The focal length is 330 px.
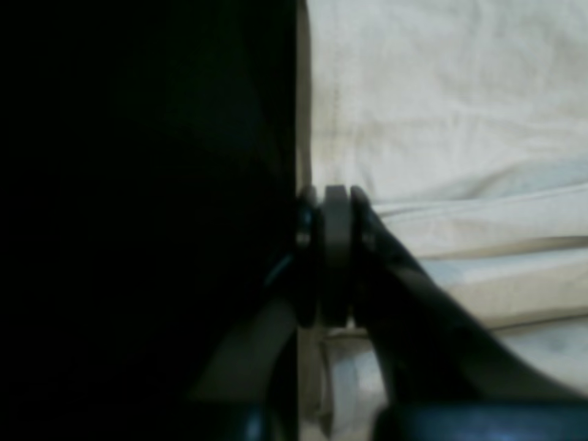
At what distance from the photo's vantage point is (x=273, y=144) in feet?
0.472

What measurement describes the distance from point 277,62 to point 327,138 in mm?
40

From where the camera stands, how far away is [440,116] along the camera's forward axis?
0.135m

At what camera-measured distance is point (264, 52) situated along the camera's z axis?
141 millimetres

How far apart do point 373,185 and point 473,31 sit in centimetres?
7.9

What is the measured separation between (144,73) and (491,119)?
5.86 inches

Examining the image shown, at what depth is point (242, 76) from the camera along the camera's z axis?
14.3 centimetres

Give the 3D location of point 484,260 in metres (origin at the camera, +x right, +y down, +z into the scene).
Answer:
(0.085, 0.018, 0.140)

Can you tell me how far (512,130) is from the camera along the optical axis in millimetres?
137

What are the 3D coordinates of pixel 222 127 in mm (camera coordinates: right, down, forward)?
(-30, -40, 146)

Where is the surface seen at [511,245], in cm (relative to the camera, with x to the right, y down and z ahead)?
(9.7, 1.1, 13.9)

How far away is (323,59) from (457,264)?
102 millimetres

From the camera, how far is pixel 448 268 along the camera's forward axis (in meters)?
0.139

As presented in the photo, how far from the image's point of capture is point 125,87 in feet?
0.486

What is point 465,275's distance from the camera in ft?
0.455

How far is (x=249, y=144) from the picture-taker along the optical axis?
146 millimetres

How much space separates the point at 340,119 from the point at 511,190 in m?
0.082

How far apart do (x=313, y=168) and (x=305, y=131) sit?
15mm
